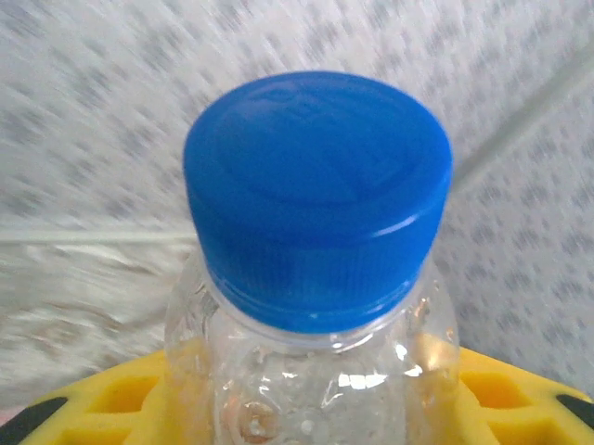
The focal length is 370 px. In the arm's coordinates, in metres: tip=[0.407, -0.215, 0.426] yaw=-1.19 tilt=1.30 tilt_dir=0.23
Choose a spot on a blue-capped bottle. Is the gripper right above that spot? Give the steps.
Blue-capped bottle: at (343, 359)
Spot straight below the gripper: (306, 359)
Gap right in the picture ≈ 0.007 m
Gap up in the picture ≈ -0.001 m
Picture right, in the arm's axes = (cos(yaw), sin(yaw)) = (cos(-1.19), sin(-1.19)) = (0.372, -0.928)
Picture up, in the arm's axes = (-sin(yaw), cos(yaw)) = (0.928, 0.372)
Move = gap right × picture right + gap up × picture up = 0.007 × (0.372, -0.928) + (-0.001) × (0.928, 0.372) = (0.002, -0.007) m
Goal = tip + move = (0.407, -0.215) + (0.002, -0.007) = (0.409, -0.222) m
Distance to move = √(0.002² + (-0.007)²) = 0.007 m
Lined up (within 0.02 m)? 0.007 < 0.02, so yes
